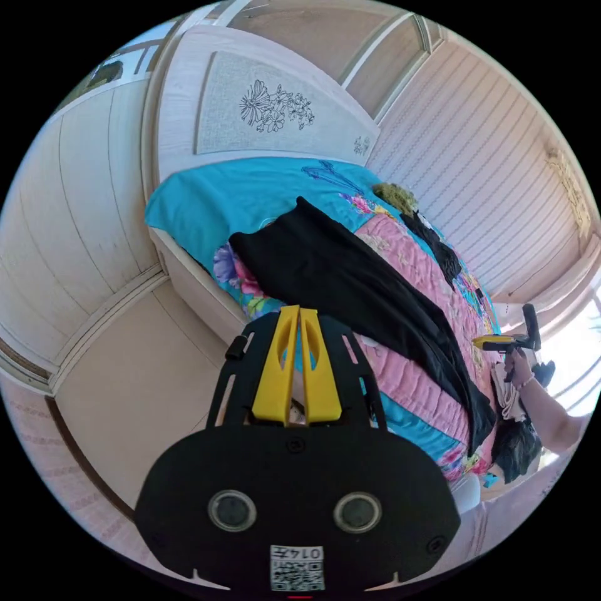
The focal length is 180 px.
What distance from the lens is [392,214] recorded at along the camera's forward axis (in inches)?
38.24

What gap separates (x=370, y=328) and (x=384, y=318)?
5.6 centimetres

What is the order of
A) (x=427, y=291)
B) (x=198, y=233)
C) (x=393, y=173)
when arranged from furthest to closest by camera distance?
1. (x=393, y=173)
2. (x=427, y=291)
3. (x=198, y=233)

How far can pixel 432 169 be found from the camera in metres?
1.28

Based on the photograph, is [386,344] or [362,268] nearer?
[386,344]

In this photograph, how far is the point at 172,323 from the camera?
0.74m

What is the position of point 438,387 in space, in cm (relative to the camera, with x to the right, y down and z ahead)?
(37.3, 22.4, 37.0)

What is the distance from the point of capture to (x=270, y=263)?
0.35m

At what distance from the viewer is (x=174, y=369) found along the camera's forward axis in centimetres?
64.7

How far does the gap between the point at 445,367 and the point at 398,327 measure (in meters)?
0.24

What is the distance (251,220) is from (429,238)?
1.21m

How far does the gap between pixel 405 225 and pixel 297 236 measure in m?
0.96

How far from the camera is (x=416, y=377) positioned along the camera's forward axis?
0.36 metres

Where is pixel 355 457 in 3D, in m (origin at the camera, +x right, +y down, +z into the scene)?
(0.017, 0.048, 0.042)

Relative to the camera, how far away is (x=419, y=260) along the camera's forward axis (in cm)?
71.5

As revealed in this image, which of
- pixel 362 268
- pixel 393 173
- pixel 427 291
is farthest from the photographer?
pixel 393 173

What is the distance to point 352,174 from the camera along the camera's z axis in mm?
1107

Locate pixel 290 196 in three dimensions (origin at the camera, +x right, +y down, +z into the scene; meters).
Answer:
(-0.045, -0.374, 0.537)

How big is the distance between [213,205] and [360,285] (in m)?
0.40

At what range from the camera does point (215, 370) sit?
73.0 centimetres

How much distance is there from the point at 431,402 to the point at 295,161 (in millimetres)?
1136

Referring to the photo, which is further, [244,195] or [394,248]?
[394,248]

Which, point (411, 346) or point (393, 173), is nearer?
point (411, 346)
